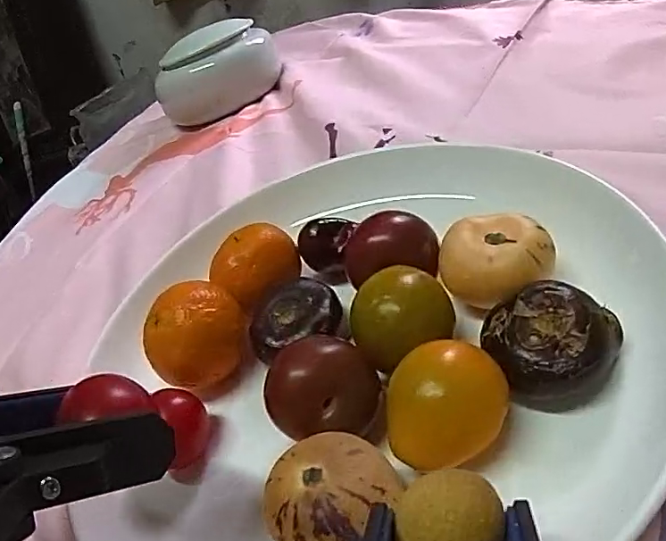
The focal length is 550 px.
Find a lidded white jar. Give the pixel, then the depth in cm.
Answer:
(215, 69), 52.5 cm

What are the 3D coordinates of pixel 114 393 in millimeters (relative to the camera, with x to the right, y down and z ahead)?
(-61, 30, 140)

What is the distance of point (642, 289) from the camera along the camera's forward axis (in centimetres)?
17.9

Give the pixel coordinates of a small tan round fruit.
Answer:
(449, 525)

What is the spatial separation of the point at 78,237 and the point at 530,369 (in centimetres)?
41.8

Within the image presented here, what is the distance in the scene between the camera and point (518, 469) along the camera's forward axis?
0.160 meters

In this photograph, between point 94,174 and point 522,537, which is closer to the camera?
point 522,537

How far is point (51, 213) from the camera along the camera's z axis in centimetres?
52.8

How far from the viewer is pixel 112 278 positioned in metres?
0.368

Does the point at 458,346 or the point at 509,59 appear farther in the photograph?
the point at 509,59

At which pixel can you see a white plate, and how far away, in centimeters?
(603, 216), 20.9 centimeters

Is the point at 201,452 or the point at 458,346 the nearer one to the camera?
the point at 458,346

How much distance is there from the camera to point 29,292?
0.415m

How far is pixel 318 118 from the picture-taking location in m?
0.432

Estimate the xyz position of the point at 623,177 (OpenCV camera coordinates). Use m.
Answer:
(0.157, -0.058, 0.273)

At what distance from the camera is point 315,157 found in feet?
1.295

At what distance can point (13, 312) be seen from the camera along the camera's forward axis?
0.402m

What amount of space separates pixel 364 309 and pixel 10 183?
192.0 centimetres

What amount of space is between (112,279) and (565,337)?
1.010 ft

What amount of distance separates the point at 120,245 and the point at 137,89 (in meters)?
0.878
